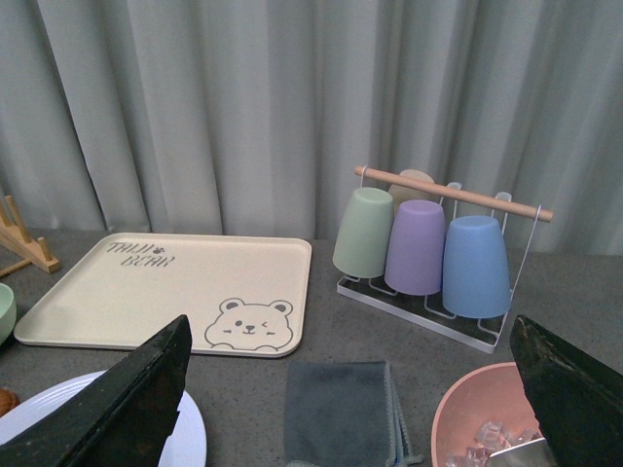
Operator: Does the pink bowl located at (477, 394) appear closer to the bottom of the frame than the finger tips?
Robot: Yes.
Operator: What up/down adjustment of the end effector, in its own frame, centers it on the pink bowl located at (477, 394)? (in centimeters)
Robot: The up/down move of the end effector in its own frame that lines it up with the pink bowl located at (477, 394) is 22.6 centimeters down.
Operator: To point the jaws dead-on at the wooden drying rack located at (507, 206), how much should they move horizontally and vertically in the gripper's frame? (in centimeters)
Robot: It's 22.4 centimeters to the right and 12.8 centimeters down.
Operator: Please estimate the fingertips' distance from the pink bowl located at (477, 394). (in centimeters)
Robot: It's 30.8 centimeters.
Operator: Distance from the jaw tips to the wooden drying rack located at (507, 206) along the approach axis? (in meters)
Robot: 0.341 meters.
